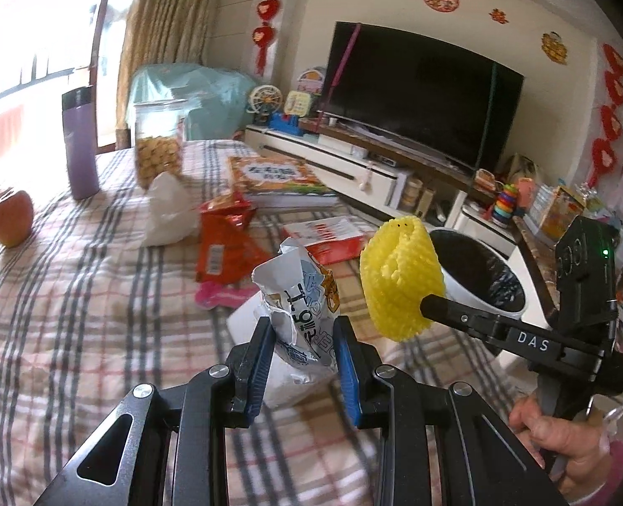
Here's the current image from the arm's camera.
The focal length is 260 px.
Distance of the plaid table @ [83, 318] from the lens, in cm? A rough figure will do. About 16 cm.
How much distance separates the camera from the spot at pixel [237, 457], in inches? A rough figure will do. About 5 in.
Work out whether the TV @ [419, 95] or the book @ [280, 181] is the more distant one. The TV.
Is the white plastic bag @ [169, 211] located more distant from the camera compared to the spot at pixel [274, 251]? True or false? False.
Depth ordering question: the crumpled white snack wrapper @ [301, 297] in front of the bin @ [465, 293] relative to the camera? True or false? True.
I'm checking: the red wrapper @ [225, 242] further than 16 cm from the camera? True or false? True.
